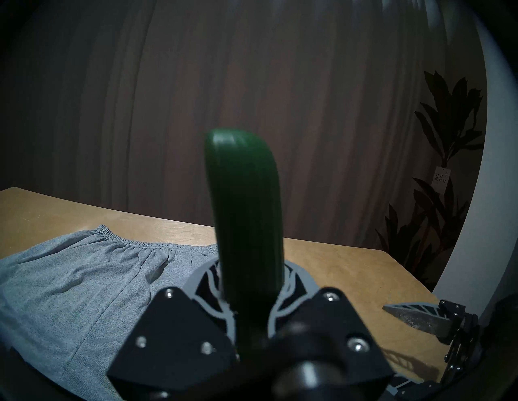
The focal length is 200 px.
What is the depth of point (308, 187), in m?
1.115
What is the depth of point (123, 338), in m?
0.179
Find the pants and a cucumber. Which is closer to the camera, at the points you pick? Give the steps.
Pants: pixel (70, 280), depth ≈ 21.8 cm
Cucumber: pixel (246, 218), depth ≈ 7.4 cm
Comparison: 7.4 < 21.8
Closer to the camera: cucumber
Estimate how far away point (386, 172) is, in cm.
108.5
